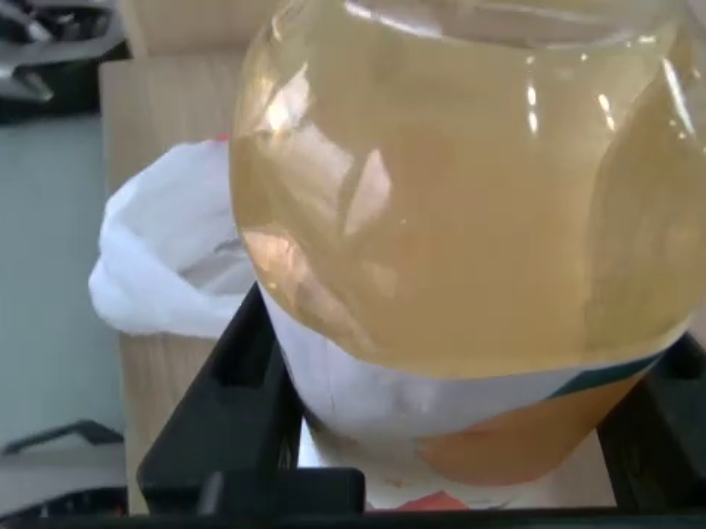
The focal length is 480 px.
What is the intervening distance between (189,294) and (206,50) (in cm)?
53.8

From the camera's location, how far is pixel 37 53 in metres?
1.55

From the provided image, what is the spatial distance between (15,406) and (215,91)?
873 millimetres

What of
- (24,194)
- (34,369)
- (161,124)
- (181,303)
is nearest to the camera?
(181,303)

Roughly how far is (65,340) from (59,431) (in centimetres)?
23.4

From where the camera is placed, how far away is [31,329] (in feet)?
3.95

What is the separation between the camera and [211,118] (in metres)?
0.62

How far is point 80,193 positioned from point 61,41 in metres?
0.52

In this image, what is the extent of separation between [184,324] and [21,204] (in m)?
1.38

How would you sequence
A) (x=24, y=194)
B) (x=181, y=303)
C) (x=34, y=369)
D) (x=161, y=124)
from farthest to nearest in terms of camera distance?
(x=24, y=194)
(x=34, y=369)
(x=161, y=124)
(x=181, y=303)

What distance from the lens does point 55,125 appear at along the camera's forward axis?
1.70m

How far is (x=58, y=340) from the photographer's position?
1194 mm

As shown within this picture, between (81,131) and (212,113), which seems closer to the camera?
(212,113)

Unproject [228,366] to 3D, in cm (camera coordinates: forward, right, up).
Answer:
(8.5, -2.1, -1.8)

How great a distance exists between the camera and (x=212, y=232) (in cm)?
43.4

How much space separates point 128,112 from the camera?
61.9cm

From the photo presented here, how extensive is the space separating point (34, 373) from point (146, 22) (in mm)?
851

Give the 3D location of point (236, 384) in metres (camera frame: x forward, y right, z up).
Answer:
(0.083, -0.019, -0.020)

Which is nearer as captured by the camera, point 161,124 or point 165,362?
point 165,362

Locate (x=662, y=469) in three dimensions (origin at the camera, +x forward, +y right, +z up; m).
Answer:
(0.066, 0.045, -0.030)

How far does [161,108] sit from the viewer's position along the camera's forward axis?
0.63 metres

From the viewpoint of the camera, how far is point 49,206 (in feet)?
4.78
